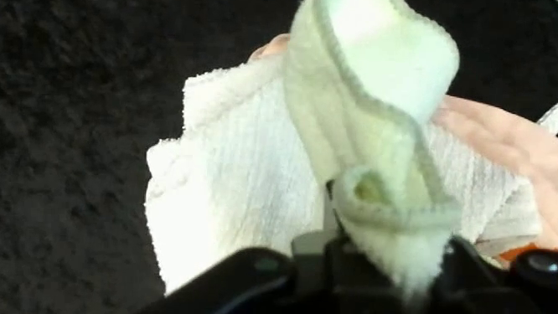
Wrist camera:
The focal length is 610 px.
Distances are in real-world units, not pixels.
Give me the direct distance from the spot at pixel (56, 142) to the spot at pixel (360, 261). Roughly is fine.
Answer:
Looks like 12 inches.
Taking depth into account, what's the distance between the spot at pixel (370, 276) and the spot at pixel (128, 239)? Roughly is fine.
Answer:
approx 12 inches
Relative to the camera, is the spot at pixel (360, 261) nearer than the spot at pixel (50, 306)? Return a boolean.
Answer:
True
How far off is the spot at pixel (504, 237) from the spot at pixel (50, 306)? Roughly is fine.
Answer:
roughly 11 inches
